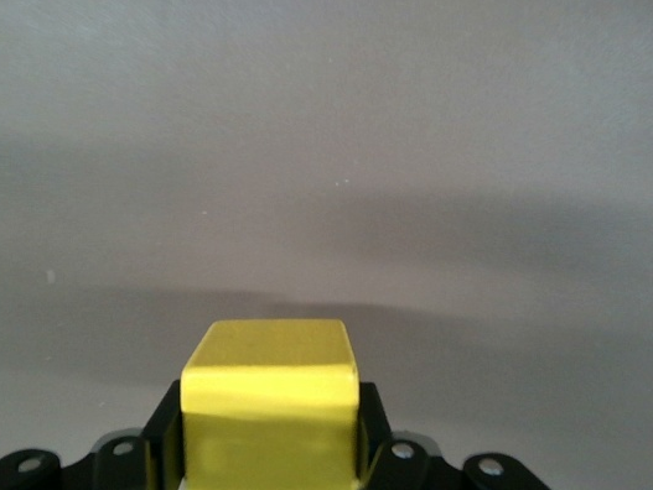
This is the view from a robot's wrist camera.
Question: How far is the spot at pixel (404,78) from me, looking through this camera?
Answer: approx. 8.0 inches

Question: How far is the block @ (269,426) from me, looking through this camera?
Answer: approx. 5.2 inches

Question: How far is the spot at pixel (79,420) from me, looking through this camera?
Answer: approx. 9.7 inches

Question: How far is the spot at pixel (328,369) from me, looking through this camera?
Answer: approx. 5.3 inches

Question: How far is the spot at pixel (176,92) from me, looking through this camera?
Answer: approx. 8.0 inches

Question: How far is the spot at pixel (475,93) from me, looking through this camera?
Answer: approx. 8.1 inches

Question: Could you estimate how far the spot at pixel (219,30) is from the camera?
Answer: approx. 7.8 inches

